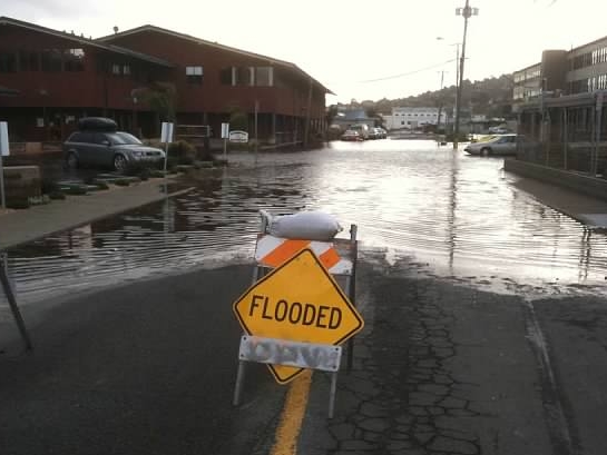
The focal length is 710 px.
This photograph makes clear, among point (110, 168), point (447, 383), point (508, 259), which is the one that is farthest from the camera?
point (110, 168)

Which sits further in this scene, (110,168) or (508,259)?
(110,168)

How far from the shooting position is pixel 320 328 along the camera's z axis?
444 centimetres

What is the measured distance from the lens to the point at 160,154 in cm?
2679

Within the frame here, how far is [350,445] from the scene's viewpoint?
4.02 metres

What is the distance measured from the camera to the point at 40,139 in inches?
1755

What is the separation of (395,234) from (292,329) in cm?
804

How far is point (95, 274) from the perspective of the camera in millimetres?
8762

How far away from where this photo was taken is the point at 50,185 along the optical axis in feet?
54.3

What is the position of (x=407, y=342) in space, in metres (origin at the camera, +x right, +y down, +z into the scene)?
(0.87, 0.97, 5.97)

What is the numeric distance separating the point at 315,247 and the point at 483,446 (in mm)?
1691

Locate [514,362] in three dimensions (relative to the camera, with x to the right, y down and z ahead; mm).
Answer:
(1620, 1037, 5456)

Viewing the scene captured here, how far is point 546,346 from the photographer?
5.88m

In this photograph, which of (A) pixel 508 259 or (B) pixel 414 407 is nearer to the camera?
(B) pixel 414 407

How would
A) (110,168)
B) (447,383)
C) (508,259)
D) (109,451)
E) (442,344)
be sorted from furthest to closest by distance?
(110,168) > (508,259) > (442,344) > (447,383) > (109,451)

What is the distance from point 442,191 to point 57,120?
31813mm

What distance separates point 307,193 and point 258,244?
47.3ft

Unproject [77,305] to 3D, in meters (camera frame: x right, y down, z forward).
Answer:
(-2.30, 0.79, 7.19)

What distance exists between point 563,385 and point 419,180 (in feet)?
63.1

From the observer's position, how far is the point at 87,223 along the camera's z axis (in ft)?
43.1

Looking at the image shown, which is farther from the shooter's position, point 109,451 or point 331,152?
point 331,152

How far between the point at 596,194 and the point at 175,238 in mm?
11486

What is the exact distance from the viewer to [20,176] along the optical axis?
15.2m
